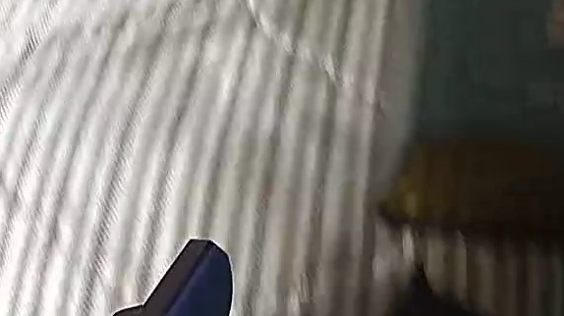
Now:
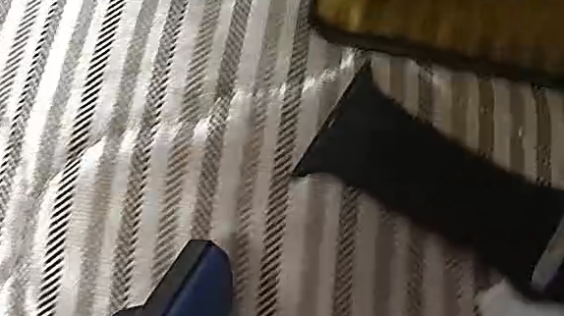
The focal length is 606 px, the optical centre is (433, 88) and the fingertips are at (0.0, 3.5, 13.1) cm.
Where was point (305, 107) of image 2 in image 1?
[376, 286]
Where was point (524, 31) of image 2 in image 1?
[554, 207]
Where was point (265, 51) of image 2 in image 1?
[341, 238]
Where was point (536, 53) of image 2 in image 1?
out of view
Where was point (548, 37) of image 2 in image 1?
out of view
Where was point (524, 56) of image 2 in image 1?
[553, 221]
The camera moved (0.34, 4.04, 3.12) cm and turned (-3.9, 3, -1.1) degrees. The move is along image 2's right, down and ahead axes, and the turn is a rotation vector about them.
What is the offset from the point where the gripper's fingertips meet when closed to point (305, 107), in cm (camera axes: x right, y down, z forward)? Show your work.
Same point in image 1: (376, 286)
Lens distortion: small
With the camera's turn undone = (376, 286) rotated by (3.9, -3, 1.1) degrees = (342, 241)
Disparity in y = 241 − 107 = 134 px
Pixels from centre = 241 − 88 = 153 px
Depth = (focal length × move down − pixels from centre × move ahead) / disparity = (606 × 4.04 − 153 × 3.12) / 134 = (2448.24 − 477.36) / 134 = 1970.88 / 134 = 14.7 cm
Right of the camera = (x − centre x) × depth / focal length = (305 − 433) × 14.7 / 606 = -3.1 cm
Down from the camera = (y − centre y) × depth / focal length = (107 − 88) × 14.7 / 606 = 0.5 cm
From the fingertips = (right, down, depth) − fingertips = (-3.1, 0.5, 14.7) − (0.0, 3.5, 13.1) = (-3.1, -3.0, 1.6) cm
Between the fingers? no
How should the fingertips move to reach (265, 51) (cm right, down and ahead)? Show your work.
Same point in image 1: (341, 238)
Lens distortion: small
With the camera's turn undone = (341, 238) rotated by (3.9, -3, 1.1) degrees = (307, 194)
Disparity in y = 194 − 51 = 143 px
Pixels from centre = 194 − 88 = 106 px
Depth = (focal length × move down − pixels from centre × move ahead) / disparity = (606 × 4.04 − 106 × 3.12) / 143 = (2448.24 − 330.72) / 143 = 2117.52 / 143 = 14.8 cm
Right of the camera = (x − centre x) × depth / focal length = (265 − 433) × 14.8 / 606 = -4.1 cm
Down from the camera = (y − centre y) × depth / focal length = (51 − 88) × 14.8 / 606 = -0.9 cm
From the fingertips = (right, down, depth) − fingertips = (-4.1, -0.9, 14.8) − (0.0, 3.5, 13.1) = (-4.1, -4.4, 1.7) cm
Between the fingers? no
